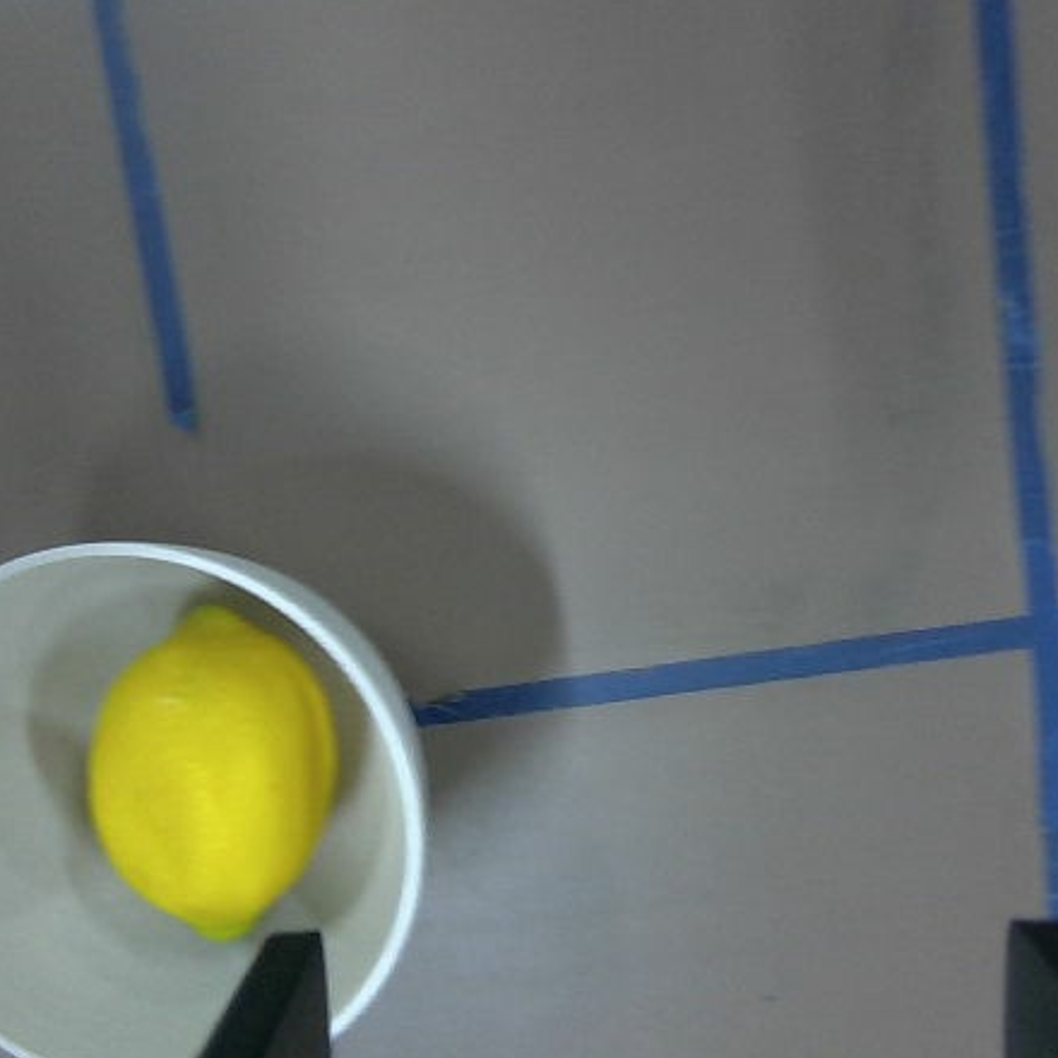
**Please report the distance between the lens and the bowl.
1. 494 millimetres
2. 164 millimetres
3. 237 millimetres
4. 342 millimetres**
4

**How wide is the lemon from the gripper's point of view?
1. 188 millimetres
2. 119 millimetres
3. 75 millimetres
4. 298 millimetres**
3

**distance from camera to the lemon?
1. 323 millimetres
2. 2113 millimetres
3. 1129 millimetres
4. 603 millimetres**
1

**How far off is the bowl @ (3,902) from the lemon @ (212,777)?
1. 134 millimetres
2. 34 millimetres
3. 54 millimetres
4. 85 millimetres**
4

